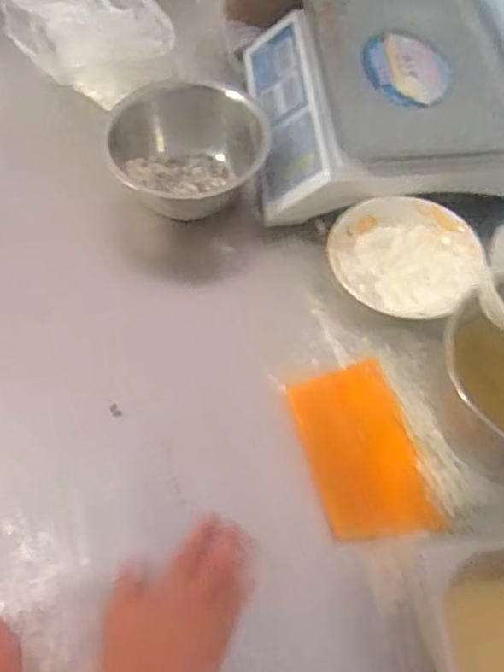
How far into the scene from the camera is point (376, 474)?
0.636m

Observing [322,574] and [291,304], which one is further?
[291,304]

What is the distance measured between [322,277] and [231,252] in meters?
0.132

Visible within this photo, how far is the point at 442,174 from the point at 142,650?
59.1 cm

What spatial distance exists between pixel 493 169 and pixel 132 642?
0.620 meters

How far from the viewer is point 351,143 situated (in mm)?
751

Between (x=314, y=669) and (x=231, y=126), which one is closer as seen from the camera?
(x=314, y=669)

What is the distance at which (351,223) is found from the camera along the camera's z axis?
29.44 inches

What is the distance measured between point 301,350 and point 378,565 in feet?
0.805

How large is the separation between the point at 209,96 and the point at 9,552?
592 mm

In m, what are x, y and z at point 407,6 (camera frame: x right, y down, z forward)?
(0.206, -0.441, 0.842)

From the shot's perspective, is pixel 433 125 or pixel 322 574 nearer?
pixel 322 574

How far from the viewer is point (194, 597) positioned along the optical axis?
1.742 feet

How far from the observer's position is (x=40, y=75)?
1.018 m

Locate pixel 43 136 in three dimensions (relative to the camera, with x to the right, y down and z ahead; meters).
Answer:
(-0.332, -0.317, 0.962)

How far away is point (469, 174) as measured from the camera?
2.378 feet

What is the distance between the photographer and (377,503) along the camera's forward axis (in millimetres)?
627

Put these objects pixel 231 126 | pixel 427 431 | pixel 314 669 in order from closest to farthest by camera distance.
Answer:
pixel 314 669 < pixel 427 431 < pixel 231 126

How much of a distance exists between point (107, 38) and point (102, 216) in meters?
0.237

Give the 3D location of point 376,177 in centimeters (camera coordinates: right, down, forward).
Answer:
(14.5, -18.7, 73.4)

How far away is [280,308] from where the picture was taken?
0.750 meters

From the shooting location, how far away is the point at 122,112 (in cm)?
80.7

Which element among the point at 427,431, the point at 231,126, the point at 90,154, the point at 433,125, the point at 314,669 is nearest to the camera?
the point at 314,669
